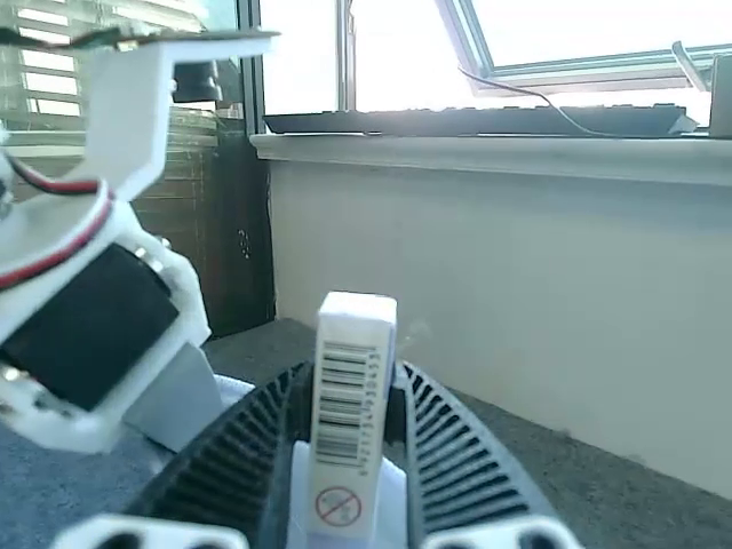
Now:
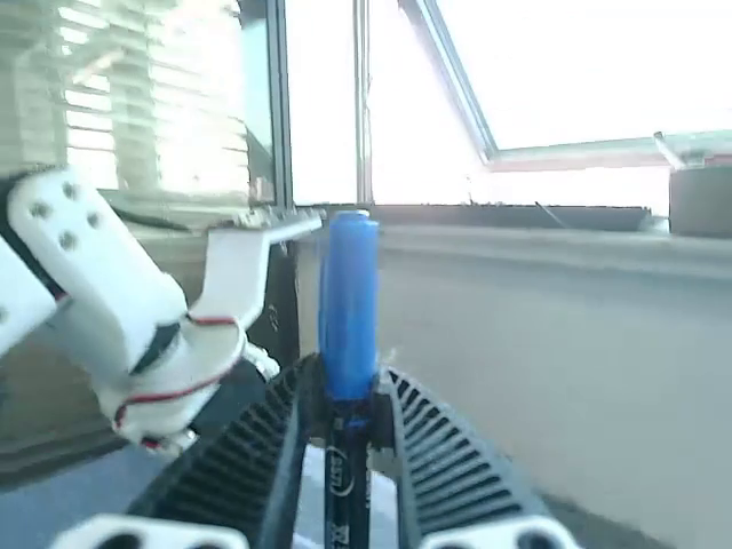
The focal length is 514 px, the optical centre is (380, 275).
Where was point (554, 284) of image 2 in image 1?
[563, 201]
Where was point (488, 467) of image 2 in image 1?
on the gripper
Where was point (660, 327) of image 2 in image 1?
[683, 248]
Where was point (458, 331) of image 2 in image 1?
[450, 257]
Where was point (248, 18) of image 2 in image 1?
out of view
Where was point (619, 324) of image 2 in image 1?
[636, 245]
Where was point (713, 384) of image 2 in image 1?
out of view
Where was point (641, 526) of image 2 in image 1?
[643, 464]
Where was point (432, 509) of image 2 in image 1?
on the gripper
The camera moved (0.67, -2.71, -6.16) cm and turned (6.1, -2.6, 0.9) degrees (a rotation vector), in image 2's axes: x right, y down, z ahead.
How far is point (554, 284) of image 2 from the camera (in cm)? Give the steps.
Match in image 1: (563, 201)
Lens distortion: small
Without the rotation = (563, 201) rotated by (-6.1, 2.6, -0.9) degrees = (587, 252)
Parallax in x = 587 - 554 = 33 px
Pixels from centre = 587 - 380 = 207 px
Depth = (focal length * move right - pixels from centre * move ahead) / parallax = (514 * 0.67 - 207 * (-6.16)) / 33 = (344.38 - (-1275.12)) / 33 = 1619.5 / 33 = 49.1 cm
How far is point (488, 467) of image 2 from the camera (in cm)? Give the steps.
Match in image 1: it moves with the camera, so can't triangulate
Depth by eye ~ 9.1 cm
